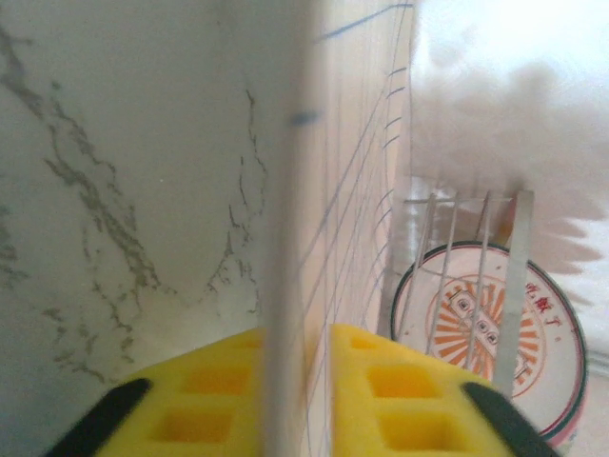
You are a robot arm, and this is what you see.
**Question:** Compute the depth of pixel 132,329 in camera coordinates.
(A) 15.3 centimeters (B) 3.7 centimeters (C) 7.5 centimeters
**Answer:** C

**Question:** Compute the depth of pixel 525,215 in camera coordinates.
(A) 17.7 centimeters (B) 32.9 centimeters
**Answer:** B

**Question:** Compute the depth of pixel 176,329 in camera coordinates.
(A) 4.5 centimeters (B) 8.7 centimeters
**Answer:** B

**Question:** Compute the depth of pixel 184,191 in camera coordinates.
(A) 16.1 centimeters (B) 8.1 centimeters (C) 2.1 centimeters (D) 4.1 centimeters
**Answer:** B

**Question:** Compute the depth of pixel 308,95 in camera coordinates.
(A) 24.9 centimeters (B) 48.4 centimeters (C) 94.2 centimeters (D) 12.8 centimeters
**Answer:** D

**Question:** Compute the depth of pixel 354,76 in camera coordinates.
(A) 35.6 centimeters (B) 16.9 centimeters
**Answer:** B

